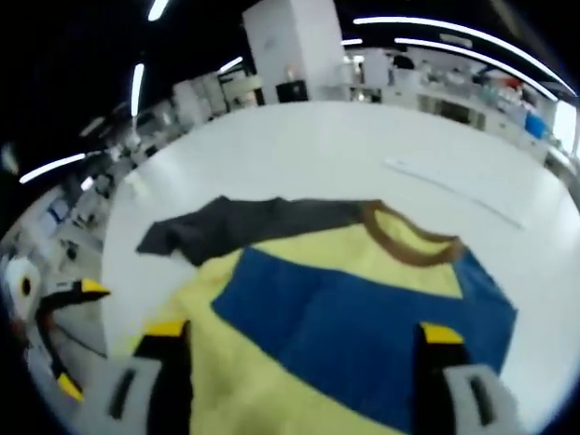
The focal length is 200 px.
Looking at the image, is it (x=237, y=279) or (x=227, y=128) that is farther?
(x=227, y=128)

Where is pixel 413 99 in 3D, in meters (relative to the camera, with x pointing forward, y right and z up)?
(1.486, 1.265, 1.294)

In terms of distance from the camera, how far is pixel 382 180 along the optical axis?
11.55 inches

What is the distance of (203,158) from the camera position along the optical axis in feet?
1.986

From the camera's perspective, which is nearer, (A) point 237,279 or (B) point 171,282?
(A) point 237,279

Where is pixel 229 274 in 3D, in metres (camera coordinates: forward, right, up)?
(0.209, -0.069, -0.064)

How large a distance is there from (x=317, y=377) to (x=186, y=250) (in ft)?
0.803

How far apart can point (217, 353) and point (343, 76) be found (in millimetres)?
2684

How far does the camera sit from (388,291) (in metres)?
0.155

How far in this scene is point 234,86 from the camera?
488.1cm

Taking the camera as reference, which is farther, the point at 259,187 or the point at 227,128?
the point at 227,128

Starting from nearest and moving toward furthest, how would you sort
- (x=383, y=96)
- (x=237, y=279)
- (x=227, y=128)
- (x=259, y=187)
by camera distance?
(x=237, y=279) → (x=259, y=187) → (x=227, y=128) → (x=383, y=96)

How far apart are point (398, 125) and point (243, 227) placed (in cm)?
56.4

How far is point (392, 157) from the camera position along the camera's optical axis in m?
0.346

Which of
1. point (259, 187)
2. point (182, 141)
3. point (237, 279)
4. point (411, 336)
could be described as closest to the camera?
point (411, 336)

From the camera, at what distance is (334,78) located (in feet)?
6.673

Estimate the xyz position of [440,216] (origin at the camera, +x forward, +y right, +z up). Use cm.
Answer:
(20.9, 20.3, 0.6)

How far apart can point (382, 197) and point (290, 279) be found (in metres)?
0.180

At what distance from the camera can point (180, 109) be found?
14.423ft

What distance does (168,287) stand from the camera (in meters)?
0.221

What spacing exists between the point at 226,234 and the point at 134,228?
32.4cm

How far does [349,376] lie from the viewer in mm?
108

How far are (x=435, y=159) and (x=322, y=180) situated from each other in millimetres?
257
